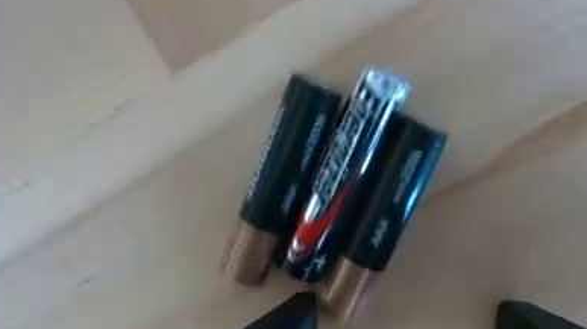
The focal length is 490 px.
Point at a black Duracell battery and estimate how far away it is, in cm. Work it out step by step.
Location: (402, 181)
Opposite edges: (340, 319), (422, 125)
Span in the image = √((422 - 340)² + (319 - 125)²) = 211 px
Real span ≈ 4.3 cm
Distance = focal length · real span / span in the image = 490 · 4.3 / 211 = 10.0 cm
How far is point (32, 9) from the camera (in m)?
0.10
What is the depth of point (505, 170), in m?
0.10
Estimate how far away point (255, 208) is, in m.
0.10
